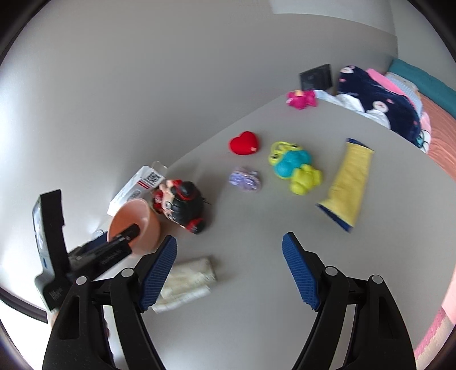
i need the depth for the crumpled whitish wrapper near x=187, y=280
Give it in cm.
17 centimeters
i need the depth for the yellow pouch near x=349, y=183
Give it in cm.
17 centimeters
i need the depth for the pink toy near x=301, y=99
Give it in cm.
30 centimeters
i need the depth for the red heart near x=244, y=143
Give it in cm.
27 centimeters
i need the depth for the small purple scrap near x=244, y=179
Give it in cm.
23 centimeters
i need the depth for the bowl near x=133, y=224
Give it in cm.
22 centimeters
